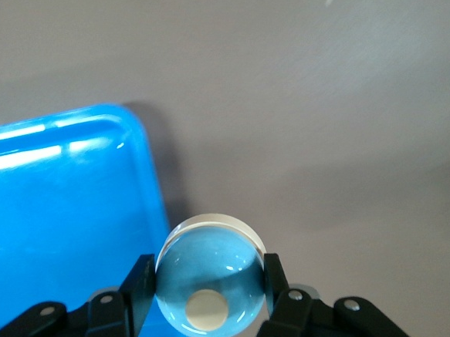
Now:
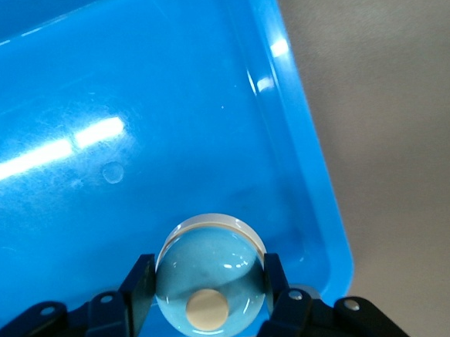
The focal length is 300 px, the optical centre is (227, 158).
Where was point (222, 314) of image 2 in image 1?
moved
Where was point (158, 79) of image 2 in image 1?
[87, 192]
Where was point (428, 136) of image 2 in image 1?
hidden
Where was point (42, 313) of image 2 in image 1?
on the gripper
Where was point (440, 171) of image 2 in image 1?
hidden
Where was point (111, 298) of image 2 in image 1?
on the gripper
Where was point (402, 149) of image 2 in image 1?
hidden
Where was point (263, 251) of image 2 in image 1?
on the gripper
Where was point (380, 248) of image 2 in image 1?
hidden
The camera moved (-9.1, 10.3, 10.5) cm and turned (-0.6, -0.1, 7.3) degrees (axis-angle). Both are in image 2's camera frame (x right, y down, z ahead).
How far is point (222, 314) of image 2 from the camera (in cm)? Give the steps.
Same point in image 1: it moved, so can't triangulate
Depth by eye ≈ 13.2 cm
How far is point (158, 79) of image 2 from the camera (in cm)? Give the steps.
Same point in image 1: (87, 192)
Lens distortion: small
Without the rotation = (87, 192) rotated by (0.6, 0.1, -7.3) degrees = (93, 206)
Disparity in y = 206 - 79 = 127 px
Pixels from centre = 206 - 158 = 48 px
Depth = (focal length × move down - pixels from centre × move ahead) / disparity = (300 × 10.3 - 48 × 10.5) / 127 = (3090 - 504) / 127 = 2586 / 127 = 20.4 cm
